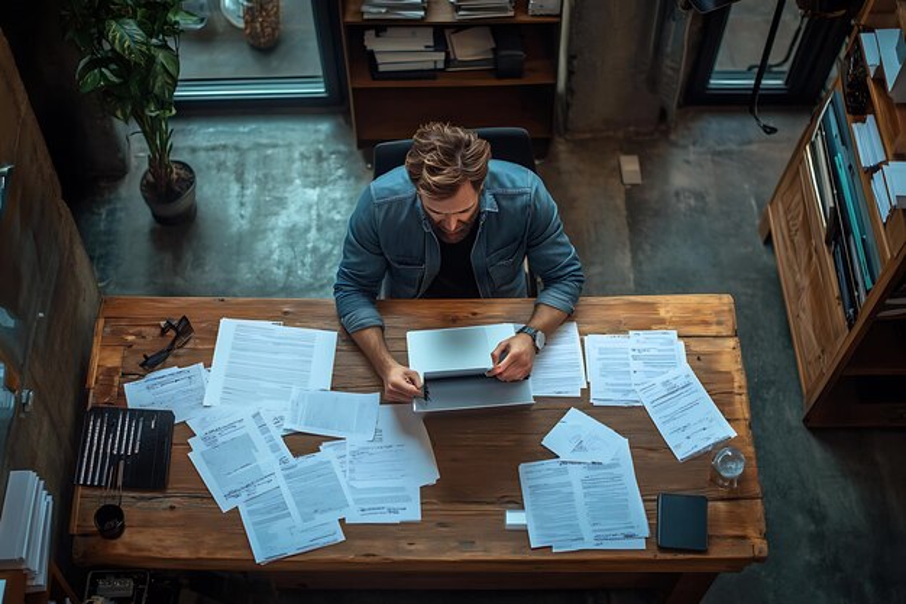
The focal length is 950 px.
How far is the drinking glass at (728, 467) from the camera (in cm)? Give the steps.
Edge pixels: (728, 446), (728, 488)
Real size: about 10.4 cm
Size in the image = 488 - 446 = 42 px
Distance = focal length * real size / size in the image = 950 * 10.4 / 42 = 235.2 cm
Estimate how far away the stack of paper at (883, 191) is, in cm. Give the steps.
Edge pixels: (873, 173), (886, 219)
Real size: about 14.0 cm
Size in the image = sqrt((886 - 873)^2 + (219 - 173)^2) = 48 px
Distance = focal length * real size / size in the image = 950 * 14.0 / 48 = 277.1 cm
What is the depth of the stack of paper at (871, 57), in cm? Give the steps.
Edge pixels: (863, 32), (872, 77)
Real size: about 13.7 cm
Size in the image = sqrt((872 - 863)^2 + (77 - 32)^2) = 46 px
Distance = focal length * real size / size in the image = 950 * 13.7 / 46 = 282.9 cm
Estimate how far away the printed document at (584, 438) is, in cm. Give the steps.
Edge pixels: (555, 423), (611, 461)
Real size: about 17.1 cm
Size in the image = sqrt((611 - 555)^2 + (461 - 423)^2) = 68 px
Distance = focal length * real size / size in the image = 950 * 17.1 / 68 = 238.9 cm
